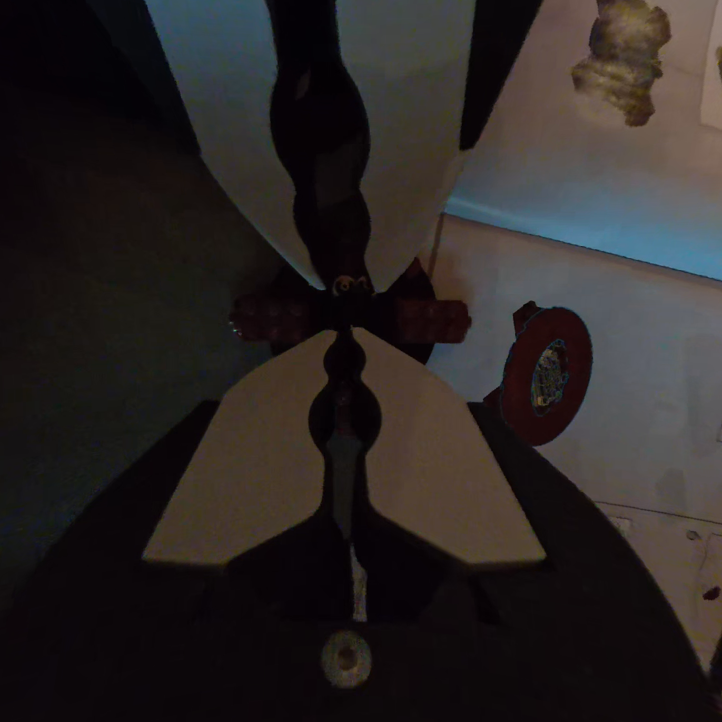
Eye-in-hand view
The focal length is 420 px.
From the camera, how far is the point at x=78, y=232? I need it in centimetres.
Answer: 14.9 cm.
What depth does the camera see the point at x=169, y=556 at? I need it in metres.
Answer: 0.063 m.
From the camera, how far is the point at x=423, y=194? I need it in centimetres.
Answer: 10.7 cm.
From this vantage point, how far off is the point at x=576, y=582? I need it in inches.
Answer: 2.4 in.
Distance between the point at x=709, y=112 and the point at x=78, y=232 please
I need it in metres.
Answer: 0.240 m.
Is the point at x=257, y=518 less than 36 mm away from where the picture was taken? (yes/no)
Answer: No.
